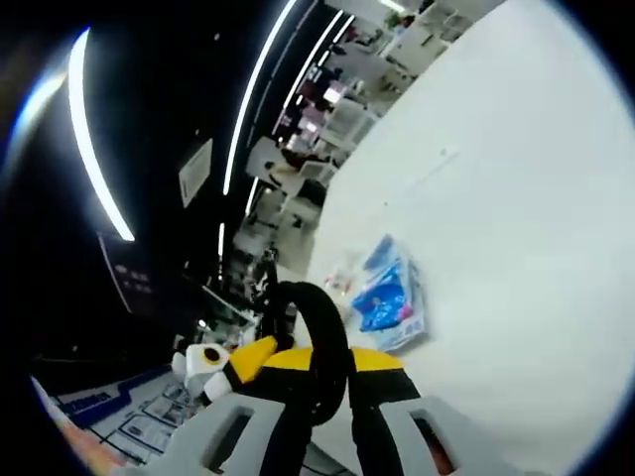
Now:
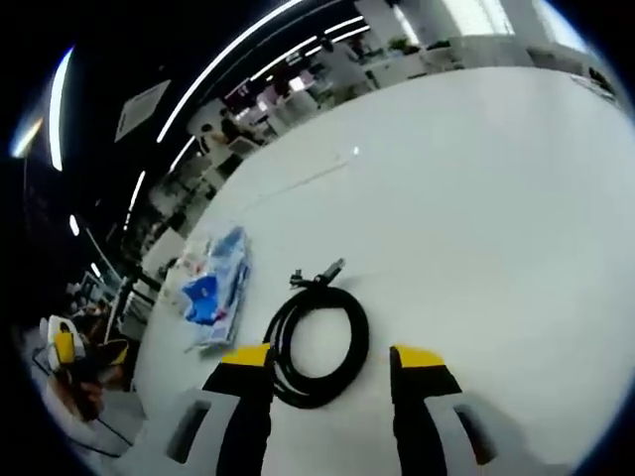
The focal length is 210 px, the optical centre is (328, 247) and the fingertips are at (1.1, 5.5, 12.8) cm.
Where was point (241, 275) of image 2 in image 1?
[414, 274]
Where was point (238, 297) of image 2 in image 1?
[420, 292]
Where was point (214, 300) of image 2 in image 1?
[394, 303]
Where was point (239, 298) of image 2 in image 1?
[421, 293]
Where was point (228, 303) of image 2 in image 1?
[412, 300]
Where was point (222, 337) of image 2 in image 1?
[419, 329]
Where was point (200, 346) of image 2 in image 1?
[394, 346]
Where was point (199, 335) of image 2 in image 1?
[384, 339]
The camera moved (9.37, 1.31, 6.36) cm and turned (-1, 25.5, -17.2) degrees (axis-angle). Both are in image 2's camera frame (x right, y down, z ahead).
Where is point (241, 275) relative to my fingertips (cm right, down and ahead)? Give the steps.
Match in image 1: (414, 274)
Lens distortion: too large to triangulate
Depth by eye: about 27.6 cm
Right of the camera: about -12.3 cm
Down from the camera: about 3.9 cm
From the fingertips = (right, down, depth) - fingertips = (-12.3, 3.9, 27.6) - (1.1, 5.5, 12.8) = (-13.4, -1.6, 14.8) cm
Would the fingertips close on that exact spot? no
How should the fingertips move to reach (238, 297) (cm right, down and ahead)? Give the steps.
Match in image 1: (420, 292)
Lens distortion: too large to triangulate
Depth by eye: about 25.5 cm
Right of the camera: about -12.0 cm
Down from the camera: about 6.6 cm
From the fingertips = (right, down, depth) - fingertips = (-12.0, 6.6, 25.5) - (1.1, 5.5, 12.8) = (-13.1, 1.1, 12.7) cm
Would the fingertips close on that exact spot? no
